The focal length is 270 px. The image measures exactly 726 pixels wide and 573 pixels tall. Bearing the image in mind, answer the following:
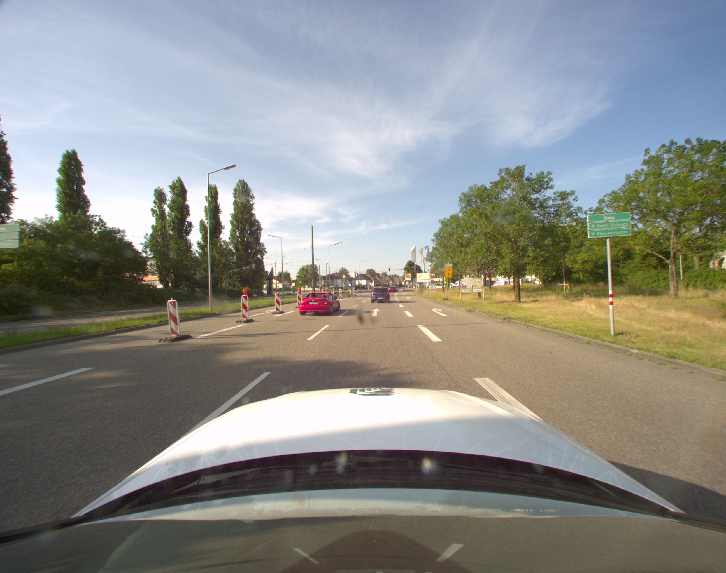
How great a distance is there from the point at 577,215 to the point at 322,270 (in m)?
56.2

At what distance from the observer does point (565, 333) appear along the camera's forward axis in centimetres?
792

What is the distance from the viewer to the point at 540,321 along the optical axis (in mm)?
10322

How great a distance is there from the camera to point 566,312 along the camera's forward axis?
42.3 ft

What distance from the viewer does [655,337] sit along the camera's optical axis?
673 cm

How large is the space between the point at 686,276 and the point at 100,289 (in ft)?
194

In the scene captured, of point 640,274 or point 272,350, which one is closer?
point 272,350

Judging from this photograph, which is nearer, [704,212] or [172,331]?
[172,331]

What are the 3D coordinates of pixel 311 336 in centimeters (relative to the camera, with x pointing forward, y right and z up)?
(840, -175, -157)

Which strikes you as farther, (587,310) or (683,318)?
(587,310)

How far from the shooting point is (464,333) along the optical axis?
28.3 feet

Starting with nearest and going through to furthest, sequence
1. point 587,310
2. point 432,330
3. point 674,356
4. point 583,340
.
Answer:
point 674,356, point 583,340, point 432,330, point 587,310

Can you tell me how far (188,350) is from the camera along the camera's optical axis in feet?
22.0

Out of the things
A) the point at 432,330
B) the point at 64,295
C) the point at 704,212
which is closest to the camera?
the point at 432,330

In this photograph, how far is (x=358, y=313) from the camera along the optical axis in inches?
618

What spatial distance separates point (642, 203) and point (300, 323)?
17.8m

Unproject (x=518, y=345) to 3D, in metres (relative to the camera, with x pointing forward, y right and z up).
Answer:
(6.82, 3.76, -1.50)

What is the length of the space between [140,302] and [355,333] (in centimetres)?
3342

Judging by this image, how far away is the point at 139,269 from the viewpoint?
33697mm

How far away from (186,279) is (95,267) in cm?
1056

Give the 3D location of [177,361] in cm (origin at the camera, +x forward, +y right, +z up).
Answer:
(573, -401, -160)

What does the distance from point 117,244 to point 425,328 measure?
122ft

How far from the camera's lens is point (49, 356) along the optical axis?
6.34 m
